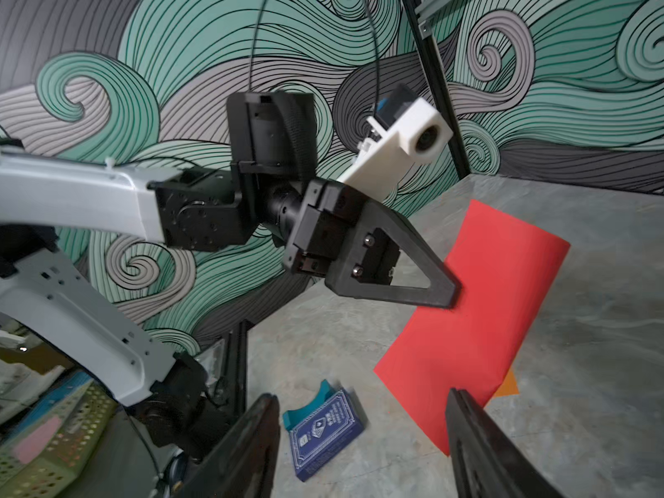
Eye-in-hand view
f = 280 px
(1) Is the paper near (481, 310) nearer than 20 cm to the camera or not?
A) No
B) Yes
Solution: B
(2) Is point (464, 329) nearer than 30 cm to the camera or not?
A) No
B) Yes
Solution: B
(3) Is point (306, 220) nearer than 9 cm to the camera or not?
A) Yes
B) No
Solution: B
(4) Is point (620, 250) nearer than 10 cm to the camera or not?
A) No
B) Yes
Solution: A
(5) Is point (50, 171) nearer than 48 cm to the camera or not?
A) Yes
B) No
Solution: A
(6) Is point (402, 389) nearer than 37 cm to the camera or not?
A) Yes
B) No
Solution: A
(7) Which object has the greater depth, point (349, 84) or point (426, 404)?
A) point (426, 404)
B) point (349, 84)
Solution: B
